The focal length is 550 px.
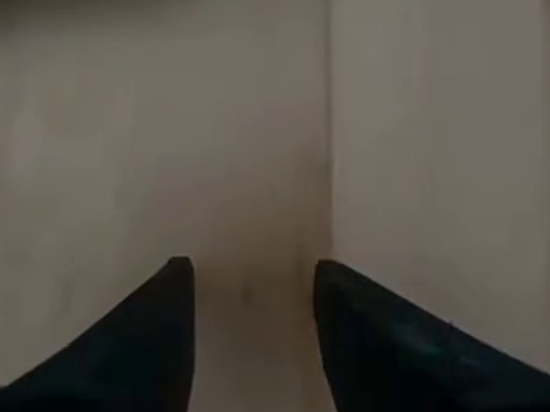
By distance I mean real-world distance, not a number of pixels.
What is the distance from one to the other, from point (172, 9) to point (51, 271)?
5.9 centimetres

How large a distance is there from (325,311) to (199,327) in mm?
26

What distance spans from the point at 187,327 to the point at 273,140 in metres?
0.043

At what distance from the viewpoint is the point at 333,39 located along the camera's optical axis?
114 mm

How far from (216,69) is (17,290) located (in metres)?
0.059

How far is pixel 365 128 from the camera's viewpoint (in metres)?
0.114

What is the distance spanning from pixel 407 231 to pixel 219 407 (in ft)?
0.169

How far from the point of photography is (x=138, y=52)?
0.354 ft

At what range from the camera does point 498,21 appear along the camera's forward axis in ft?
0.392

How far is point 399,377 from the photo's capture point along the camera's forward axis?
0.240ft

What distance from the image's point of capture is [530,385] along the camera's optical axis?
0.065m

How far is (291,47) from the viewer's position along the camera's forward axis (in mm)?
113

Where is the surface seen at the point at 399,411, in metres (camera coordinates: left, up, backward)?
(-0.016, -0.027, -0.074)

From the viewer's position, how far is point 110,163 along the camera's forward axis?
0.348 feet

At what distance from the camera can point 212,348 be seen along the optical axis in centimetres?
10.8

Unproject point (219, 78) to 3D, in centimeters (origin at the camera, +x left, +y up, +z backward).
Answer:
(1.2, 2.6, -11.0)

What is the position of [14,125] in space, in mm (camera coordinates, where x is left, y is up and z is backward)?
(52, 16, -103)

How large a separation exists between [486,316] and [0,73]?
11.0 centimetres
